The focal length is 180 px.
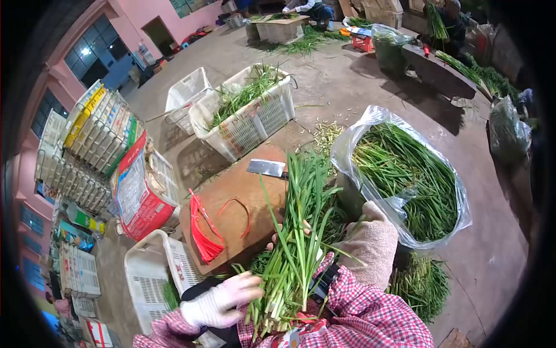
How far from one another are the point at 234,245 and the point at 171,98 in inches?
64.19

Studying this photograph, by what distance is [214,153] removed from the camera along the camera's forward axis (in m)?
1.344

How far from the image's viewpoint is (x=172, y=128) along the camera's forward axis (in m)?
1.732

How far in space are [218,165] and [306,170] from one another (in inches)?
38.73

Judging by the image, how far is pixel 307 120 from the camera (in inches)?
48.59

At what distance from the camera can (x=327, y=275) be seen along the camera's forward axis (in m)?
0.334

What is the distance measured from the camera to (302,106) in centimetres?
133.2

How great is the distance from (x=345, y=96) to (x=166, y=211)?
4.951 feet

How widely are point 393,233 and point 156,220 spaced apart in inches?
43.13

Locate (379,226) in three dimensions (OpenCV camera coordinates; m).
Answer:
(0.285, 0.150, 0.395)

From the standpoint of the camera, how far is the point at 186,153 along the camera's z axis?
149.6 centimetres

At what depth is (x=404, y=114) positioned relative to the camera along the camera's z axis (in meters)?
0.999

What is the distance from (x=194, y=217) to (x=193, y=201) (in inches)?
3.07

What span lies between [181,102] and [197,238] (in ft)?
5.348

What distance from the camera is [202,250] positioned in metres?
0.623

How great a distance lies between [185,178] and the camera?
1.374m

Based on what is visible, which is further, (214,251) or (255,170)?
(255,170)

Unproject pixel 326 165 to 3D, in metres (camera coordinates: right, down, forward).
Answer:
(0.157, -0.013, 0.503)

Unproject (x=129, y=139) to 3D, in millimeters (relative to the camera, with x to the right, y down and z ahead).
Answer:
(-1337, -287, 1257)
